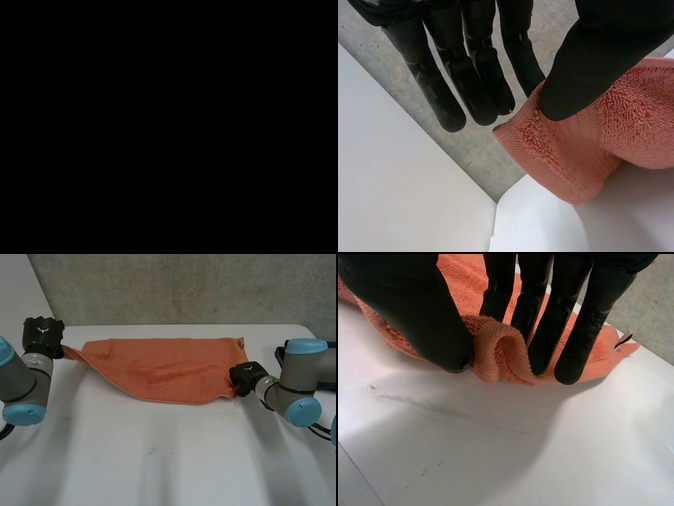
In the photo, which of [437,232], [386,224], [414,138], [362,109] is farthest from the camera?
[414,138]

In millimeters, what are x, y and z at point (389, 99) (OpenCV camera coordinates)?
(-313, -74, 549)

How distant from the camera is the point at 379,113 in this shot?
1.546 feet

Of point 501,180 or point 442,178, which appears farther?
point 501,180

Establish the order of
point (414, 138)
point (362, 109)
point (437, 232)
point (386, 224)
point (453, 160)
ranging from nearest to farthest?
1. point (386, 224)
2. point (437, 232)
3. point (362, 109)
4. point (414, 138)
5. point (453, 160)

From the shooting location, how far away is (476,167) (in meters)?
0.61

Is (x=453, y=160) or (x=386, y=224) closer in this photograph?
(x=386, y=224)

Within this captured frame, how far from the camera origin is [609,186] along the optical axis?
0.31m

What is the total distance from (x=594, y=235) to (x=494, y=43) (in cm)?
48.6

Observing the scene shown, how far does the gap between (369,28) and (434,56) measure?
0.621 ft

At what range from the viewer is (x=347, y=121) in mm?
375

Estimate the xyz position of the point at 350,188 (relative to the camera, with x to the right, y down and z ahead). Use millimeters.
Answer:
(-221, 86, 289)

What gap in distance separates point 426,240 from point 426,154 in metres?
0.23

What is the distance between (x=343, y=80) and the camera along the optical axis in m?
0.45

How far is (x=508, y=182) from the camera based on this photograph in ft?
2.03

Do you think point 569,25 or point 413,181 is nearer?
point 413,181

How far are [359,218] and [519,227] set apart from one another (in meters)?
0.27

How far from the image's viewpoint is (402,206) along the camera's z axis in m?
0.33

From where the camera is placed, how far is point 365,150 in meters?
0.36

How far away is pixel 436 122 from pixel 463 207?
25.7cm

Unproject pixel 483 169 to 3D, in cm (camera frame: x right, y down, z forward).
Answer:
(-6.9, 12.4, 61.4)

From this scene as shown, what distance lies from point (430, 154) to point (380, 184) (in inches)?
7.32

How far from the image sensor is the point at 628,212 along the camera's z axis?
0.826 ft
